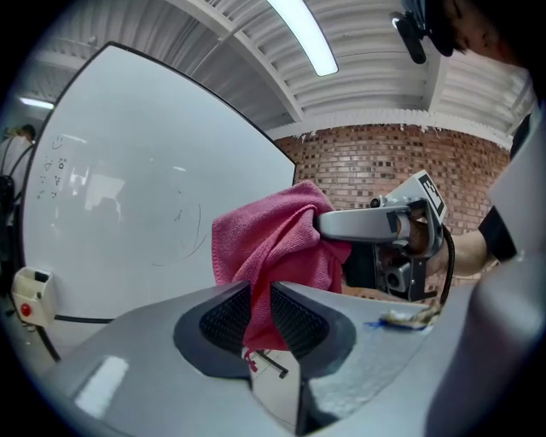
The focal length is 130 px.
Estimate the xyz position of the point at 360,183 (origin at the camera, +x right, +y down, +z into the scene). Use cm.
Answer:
(77.4, -32.6, 103.3)

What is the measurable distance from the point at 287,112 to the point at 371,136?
116.9 centimetres

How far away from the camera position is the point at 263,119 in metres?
1.717

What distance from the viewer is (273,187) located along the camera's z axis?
716 millimetres

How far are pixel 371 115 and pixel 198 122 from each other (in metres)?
1.651

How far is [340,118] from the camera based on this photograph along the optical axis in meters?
1.170

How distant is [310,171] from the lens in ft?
4.293

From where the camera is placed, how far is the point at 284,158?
0.776 m

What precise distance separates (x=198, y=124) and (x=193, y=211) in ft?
1.023

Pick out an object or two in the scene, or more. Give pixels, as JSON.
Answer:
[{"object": "cloth", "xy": [274, 255]}]

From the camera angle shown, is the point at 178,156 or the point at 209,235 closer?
the point at 178,156

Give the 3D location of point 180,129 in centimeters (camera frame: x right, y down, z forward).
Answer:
(-30.6, -29.2, 31.8)

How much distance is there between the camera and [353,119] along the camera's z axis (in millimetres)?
1092

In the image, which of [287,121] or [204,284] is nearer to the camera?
[204,284]

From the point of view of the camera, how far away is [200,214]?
42.2cm

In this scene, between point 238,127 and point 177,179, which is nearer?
point 177,179

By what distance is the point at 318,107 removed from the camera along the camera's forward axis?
1.340 metres

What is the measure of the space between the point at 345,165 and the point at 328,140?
371mm
